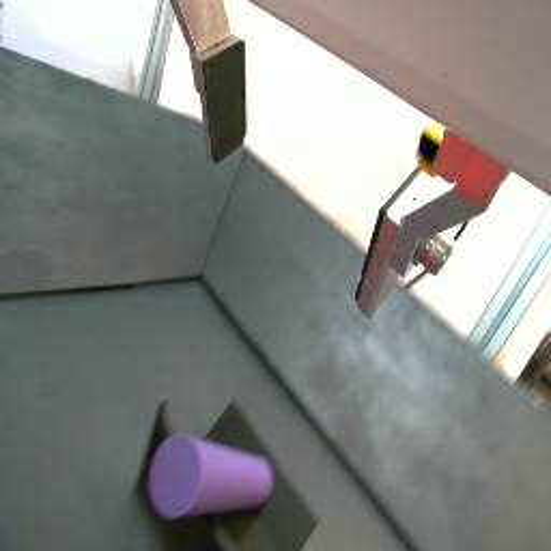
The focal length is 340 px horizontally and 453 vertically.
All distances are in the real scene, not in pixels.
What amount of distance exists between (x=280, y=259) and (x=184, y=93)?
0.561 metres

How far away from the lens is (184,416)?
359 millimetres

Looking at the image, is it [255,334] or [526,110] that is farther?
[255,334]

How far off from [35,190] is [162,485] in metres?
0.324

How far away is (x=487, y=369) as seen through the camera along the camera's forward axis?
432mm

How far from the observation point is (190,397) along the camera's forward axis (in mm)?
381

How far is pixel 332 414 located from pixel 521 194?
0.366 metres

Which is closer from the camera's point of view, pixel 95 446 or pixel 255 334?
pixel 95 446

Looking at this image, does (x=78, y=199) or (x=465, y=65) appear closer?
(x=465, y=65)

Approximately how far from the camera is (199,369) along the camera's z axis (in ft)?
1.376

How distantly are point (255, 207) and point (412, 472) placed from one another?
0.385m

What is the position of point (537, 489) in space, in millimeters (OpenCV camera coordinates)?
(300, 178, 374)

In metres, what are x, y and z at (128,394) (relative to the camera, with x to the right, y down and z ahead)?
(-0.145, 0.090, 0.344)

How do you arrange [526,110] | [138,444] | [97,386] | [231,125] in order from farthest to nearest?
[97,386]
[138,444]
[231,125]
[526,110]

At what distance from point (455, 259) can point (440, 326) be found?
0.124 m

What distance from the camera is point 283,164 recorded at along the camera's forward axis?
2.362 ft

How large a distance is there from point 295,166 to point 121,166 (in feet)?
1.175

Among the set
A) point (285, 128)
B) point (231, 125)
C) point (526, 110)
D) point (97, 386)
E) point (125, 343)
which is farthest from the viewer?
point (285, 128)

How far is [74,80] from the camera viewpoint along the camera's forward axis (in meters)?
0.422

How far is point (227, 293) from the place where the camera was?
1.759ft

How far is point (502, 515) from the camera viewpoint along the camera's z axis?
36.9 centimetres

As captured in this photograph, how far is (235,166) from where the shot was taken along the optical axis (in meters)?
0.643

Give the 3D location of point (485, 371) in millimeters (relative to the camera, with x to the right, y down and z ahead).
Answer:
(280, 91, 432)
